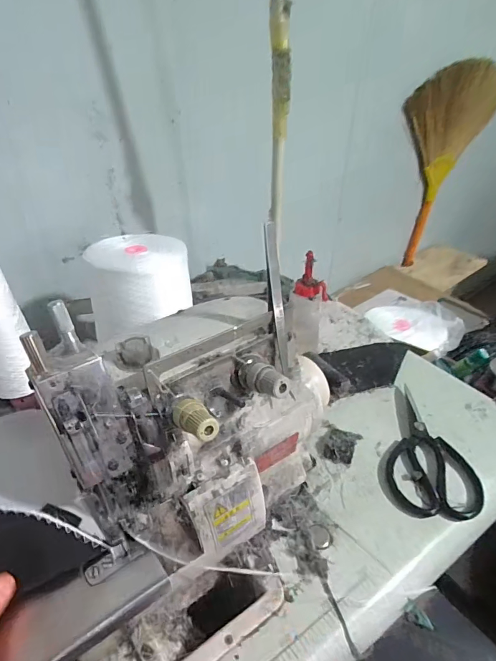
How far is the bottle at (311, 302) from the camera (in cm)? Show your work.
Opposite edges: (314, 259), (295, 349)
Actual span: about 12.9 cm
Apparent span = sqrt((314 - 295)^2 + (349 - 259)^2) = 92 px
Focal length: about 410 px
Depth = focal length * actual span / apparent span = 410 * 12.9 / 92 = 57.5 cm
